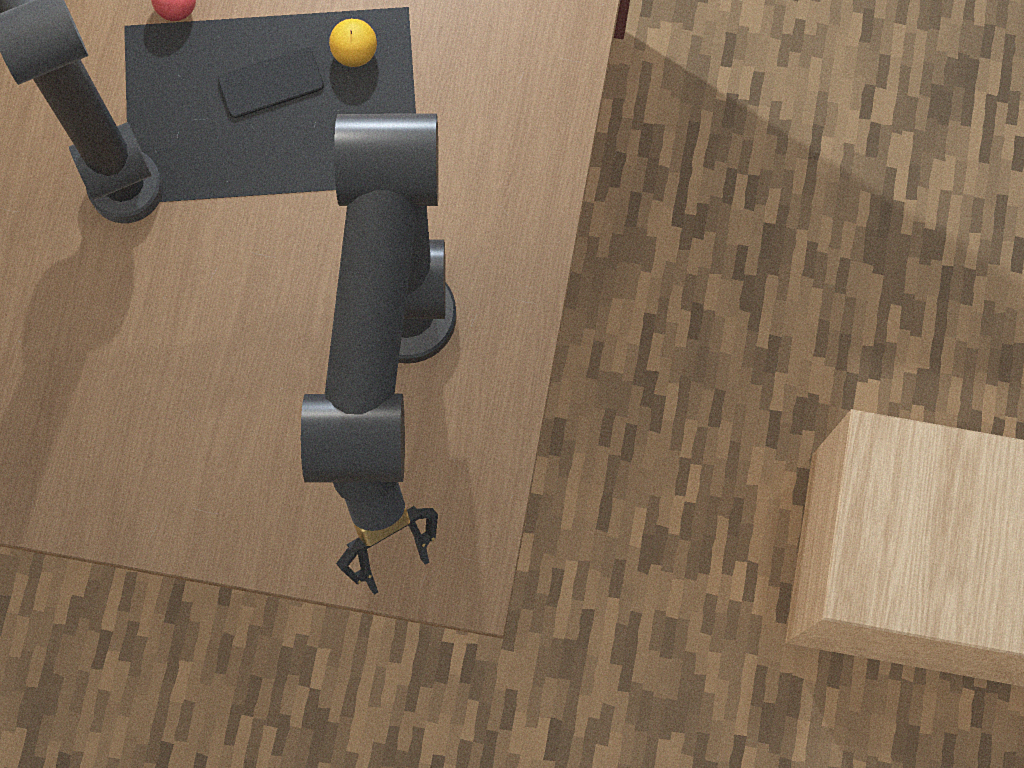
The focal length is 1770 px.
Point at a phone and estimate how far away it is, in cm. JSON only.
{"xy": [270, 82], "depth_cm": 264.8}
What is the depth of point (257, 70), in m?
2.65
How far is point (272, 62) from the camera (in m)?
2.66
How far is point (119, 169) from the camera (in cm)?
246.4
